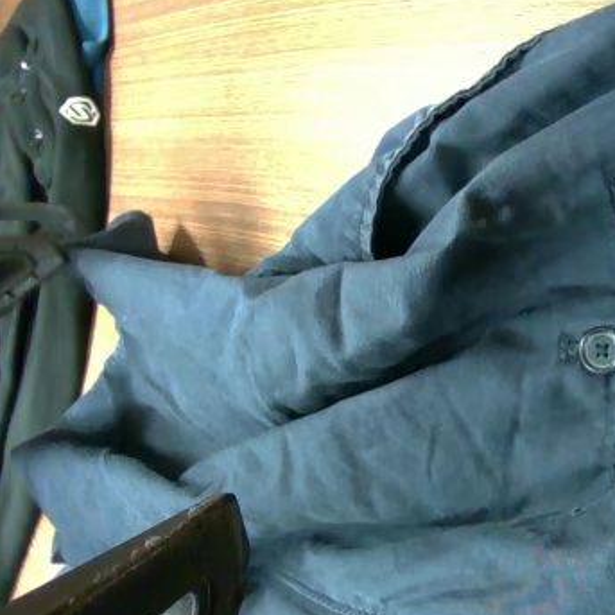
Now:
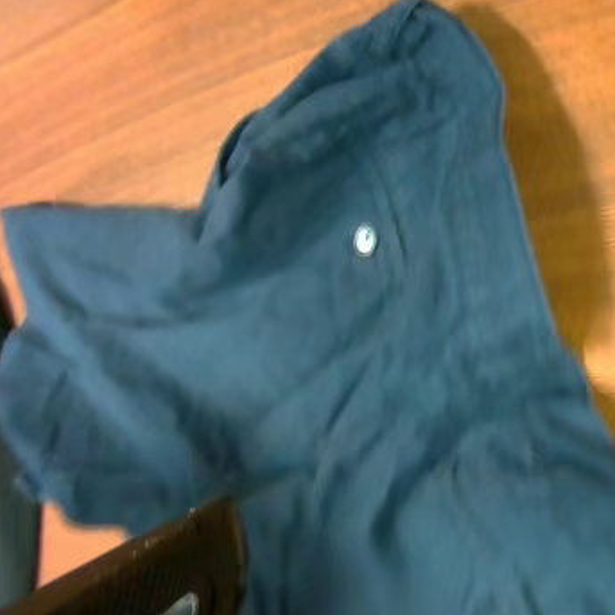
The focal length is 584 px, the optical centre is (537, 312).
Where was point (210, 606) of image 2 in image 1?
on the gripper
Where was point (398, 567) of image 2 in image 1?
out of view
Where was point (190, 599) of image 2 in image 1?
on the gripper
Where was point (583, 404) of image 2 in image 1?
out of view
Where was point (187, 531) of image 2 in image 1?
on the gripper
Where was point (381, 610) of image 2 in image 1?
out of view
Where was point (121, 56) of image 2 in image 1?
out of view
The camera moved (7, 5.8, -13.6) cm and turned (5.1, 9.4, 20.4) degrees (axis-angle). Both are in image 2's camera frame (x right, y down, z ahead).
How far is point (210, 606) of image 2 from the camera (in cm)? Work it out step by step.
Same point in image 1: it moves with the camera, so can't triangulate
Depth by eye ≈ 8.4 cm
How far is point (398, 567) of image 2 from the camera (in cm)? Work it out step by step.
Same point in image 1: out of view, so can't triangulate
Depth by eye ≈ 32.6 cm
